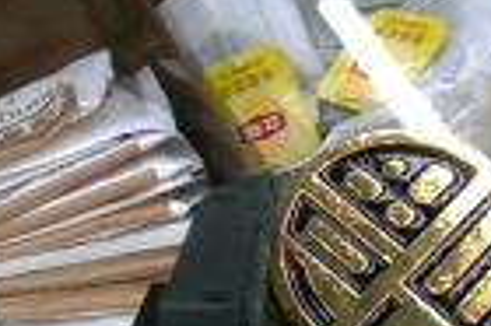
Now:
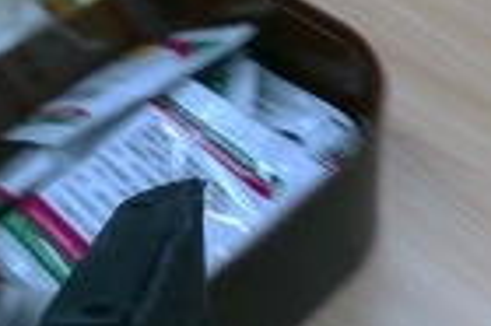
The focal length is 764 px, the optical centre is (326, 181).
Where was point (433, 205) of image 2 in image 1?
out of view
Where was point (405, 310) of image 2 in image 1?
out of view
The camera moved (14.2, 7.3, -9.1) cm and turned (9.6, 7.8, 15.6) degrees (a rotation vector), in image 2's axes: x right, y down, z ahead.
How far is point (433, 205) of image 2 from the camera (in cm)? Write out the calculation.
In image 1: out of view, so can't triangulate
Estimated depth ≈ 28.1 cm
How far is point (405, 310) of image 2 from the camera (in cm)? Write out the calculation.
In image 1: out of view, so can't triangulate
Estimated depth ≈ 25.3 cm
